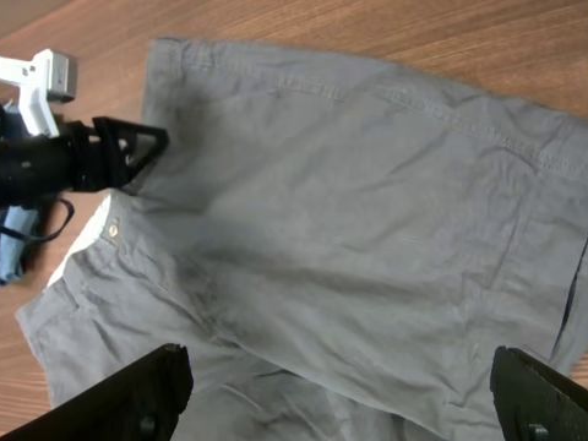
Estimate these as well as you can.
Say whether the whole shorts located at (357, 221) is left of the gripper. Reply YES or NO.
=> NO
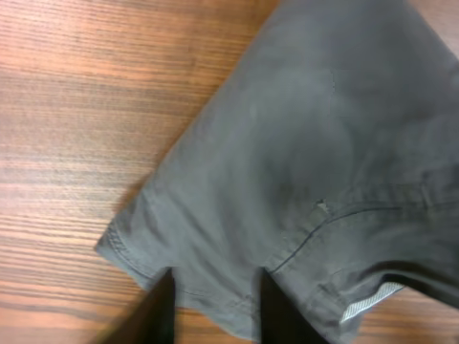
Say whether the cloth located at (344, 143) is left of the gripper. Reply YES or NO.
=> NO
